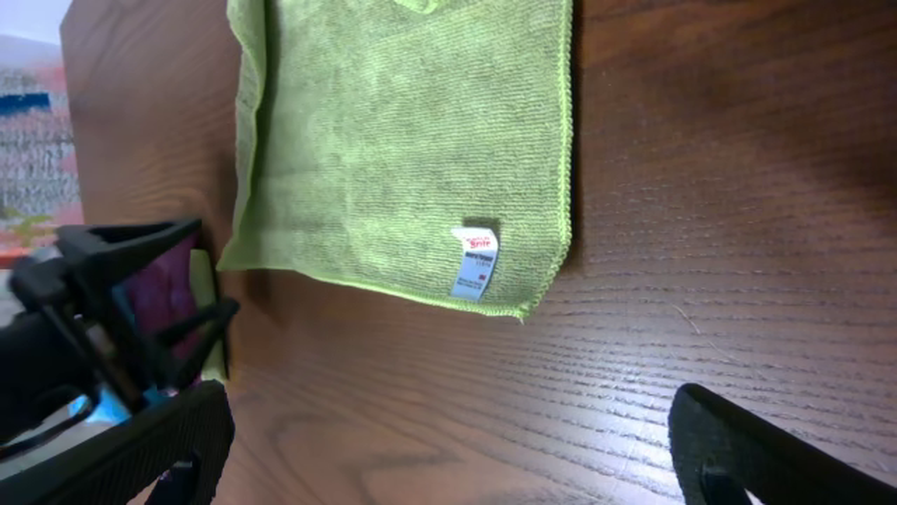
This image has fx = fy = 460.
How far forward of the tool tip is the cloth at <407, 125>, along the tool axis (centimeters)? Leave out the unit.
17.7
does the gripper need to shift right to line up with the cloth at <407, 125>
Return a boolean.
False
